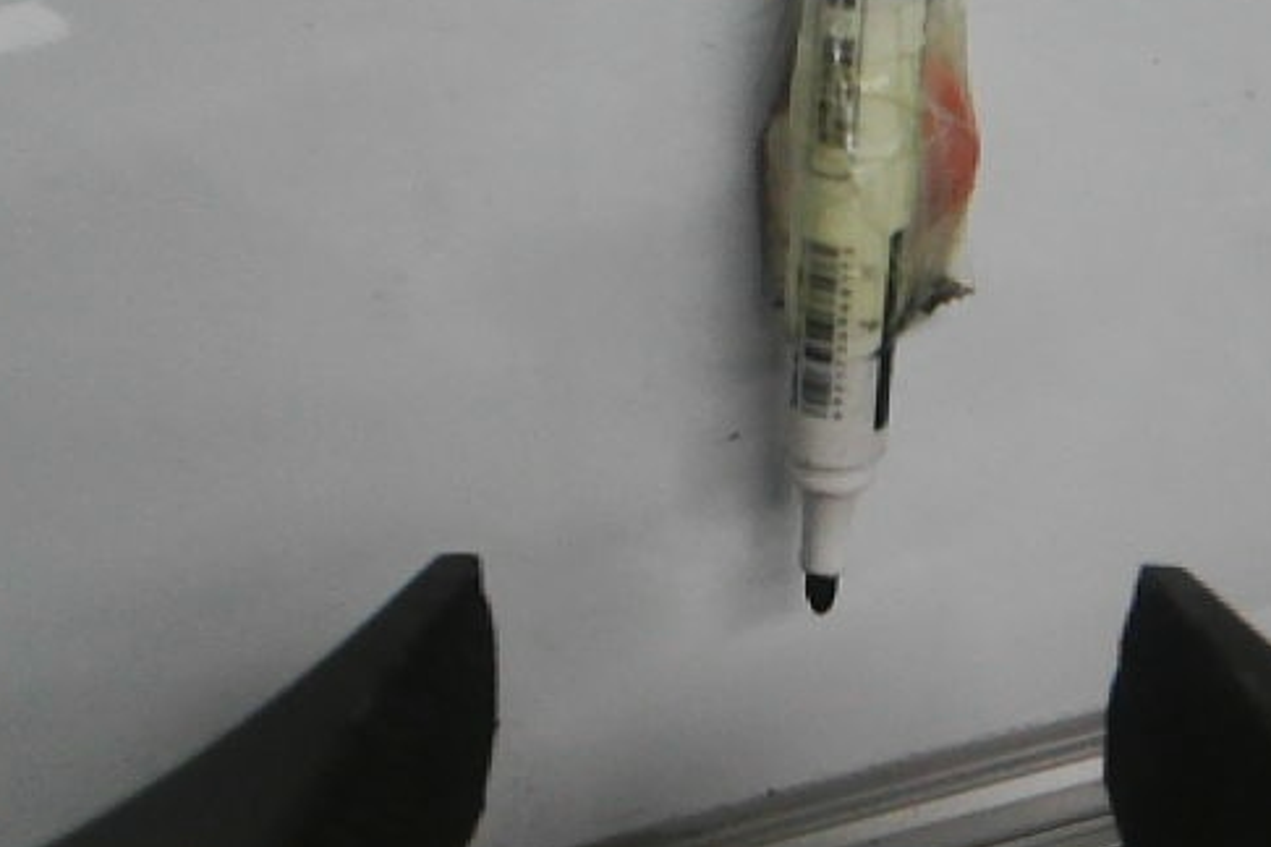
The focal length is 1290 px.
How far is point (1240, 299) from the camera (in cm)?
19.8
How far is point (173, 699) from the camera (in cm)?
19.2
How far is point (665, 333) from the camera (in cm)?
18.5
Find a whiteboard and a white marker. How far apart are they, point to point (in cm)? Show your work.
Whiteboard: pixel (338, 233), depth ≈ 17.2 cm
White marker: pixel (856, 181), depth ≈ 15.6 cm
Gap in the image plane ≈ 6.9 cm
Depth gap = 17.2 - 15.6 = 1.6 cm
Straight-line distance = √(gap in the image plane² + depth gap²) = √(6.9² + 1.6²) = 7.1 cm
